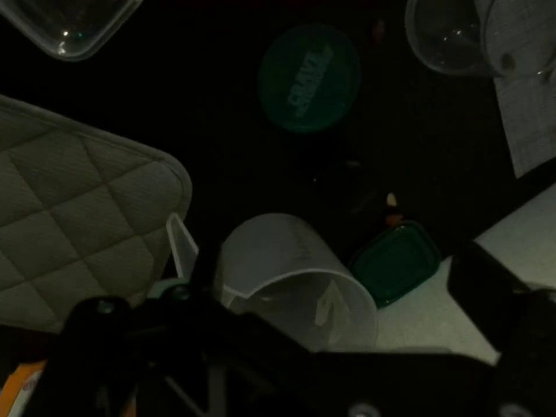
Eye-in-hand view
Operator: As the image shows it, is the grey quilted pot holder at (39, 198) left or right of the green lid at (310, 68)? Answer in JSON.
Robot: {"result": "left"}
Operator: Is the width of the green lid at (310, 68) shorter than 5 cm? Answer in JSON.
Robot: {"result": false}
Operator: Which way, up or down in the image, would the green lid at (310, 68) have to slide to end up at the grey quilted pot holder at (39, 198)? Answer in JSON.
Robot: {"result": "down"}
